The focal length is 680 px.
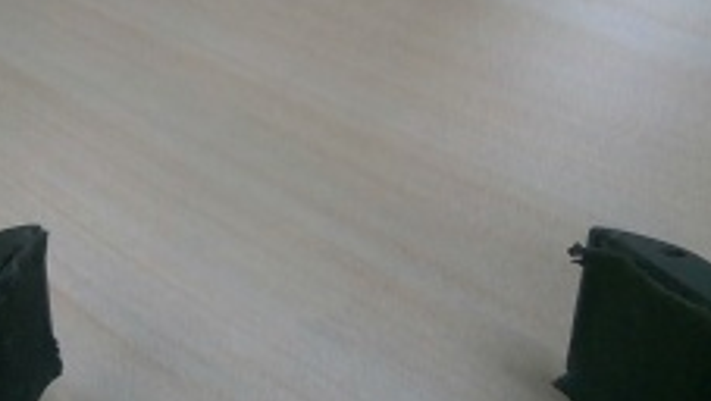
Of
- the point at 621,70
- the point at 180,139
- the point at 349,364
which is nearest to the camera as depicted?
the point at 349,364

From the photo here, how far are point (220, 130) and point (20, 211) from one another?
43 millimetres

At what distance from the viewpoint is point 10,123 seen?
137mm

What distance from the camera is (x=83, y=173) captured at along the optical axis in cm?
13.0

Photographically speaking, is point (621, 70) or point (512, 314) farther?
point (621, 70)

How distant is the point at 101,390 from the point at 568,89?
0.367ft

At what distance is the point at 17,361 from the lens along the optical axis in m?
0.074

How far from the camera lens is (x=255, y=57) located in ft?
0.506

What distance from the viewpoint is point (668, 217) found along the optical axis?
0.438 feet

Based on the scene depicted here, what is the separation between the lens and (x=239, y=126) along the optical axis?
0.461ft

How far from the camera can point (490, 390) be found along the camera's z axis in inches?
4.33

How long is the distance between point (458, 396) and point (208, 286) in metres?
0.045

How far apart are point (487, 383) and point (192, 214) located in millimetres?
59

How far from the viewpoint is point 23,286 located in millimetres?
76

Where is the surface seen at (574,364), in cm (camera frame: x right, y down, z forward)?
(3.3, 2.5, 11.0)

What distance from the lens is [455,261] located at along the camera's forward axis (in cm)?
12.4

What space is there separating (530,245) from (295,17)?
0.256 ft

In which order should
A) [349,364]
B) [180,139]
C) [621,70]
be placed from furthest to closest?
[621,70], [180,139], [349,364]

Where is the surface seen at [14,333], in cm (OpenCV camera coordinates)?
(-4.0, 1.6, 7.4)

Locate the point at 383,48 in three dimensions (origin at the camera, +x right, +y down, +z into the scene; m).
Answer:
(0.006, -0.034, 0.158)

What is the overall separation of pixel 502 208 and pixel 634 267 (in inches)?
1.95

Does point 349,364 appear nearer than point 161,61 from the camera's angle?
Yes

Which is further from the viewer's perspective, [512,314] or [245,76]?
[245,76]
